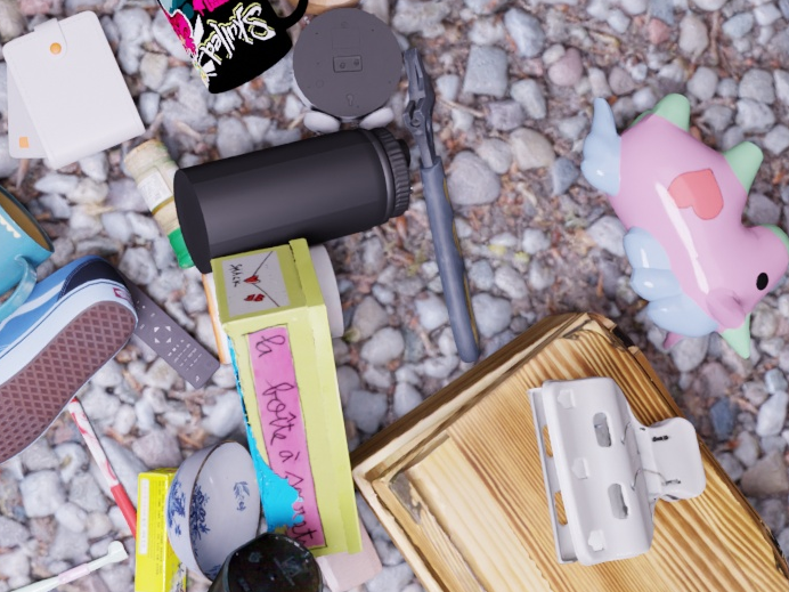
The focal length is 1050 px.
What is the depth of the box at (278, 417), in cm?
79.9
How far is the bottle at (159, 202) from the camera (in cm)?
89.6
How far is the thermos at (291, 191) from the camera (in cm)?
85.7
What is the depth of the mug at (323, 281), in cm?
87.4
